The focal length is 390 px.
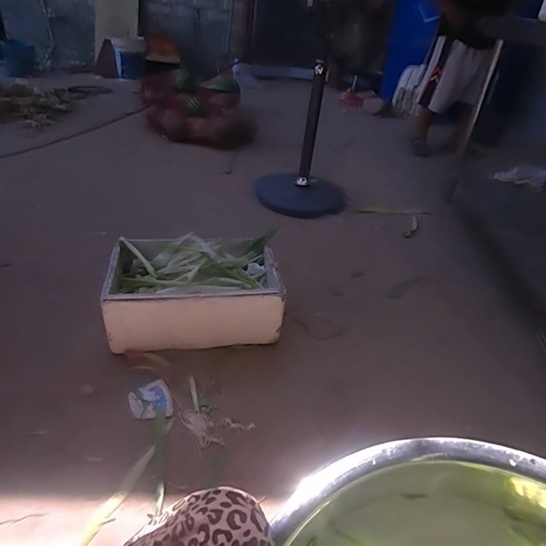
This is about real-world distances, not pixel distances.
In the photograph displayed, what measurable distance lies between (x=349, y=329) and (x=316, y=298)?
0.484 feet

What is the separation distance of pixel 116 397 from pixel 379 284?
998 mm

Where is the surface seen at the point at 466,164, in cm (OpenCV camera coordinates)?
(106.2, -59.8, 218.8)

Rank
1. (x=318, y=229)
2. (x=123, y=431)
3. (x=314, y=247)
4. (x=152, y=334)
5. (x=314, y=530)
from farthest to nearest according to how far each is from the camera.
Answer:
1. (x=318, y=229)
2. (x=314, y=247)
3. (x=152, y=334)
4. (x=123, y=431)
5. (x=314, y=530)

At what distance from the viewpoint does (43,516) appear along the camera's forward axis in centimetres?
69.6

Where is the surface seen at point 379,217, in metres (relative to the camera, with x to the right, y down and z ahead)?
(0.522, -0.271, 1.938)

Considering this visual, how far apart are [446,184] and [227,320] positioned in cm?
179.3

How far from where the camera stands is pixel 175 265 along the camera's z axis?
110.6cm

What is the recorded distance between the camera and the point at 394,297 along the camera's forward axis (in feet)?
4.729

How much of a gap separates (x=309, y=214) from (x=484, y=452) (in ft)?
5.024

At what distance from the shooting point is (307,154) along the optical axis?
2.114 m

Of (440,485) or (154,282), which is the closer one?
(440,485)

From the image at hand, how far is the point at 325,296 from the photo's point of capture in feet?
4.326

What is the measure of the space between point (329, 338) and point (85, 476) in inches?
27.76

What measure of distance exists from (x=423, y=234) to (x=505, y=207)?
33.2 centimetres

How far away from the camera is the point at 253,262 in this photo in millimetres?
1218

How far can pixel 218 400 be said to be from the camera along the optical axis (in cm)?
93.0

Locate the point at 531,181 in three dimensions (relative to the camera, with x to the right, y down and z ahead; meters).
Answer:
(1.252, -0.444, 1.935)

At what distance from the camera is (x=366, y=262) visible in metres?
1.599

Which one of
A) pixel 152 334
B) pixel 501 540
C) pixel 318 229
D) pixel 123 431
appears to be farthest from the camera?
pixel 318 229

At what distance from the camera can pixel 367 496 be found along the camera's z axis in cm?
63.7

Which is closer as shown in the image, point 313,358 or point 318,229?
point 313,358

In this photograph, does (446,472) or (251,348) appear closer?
(446,472)
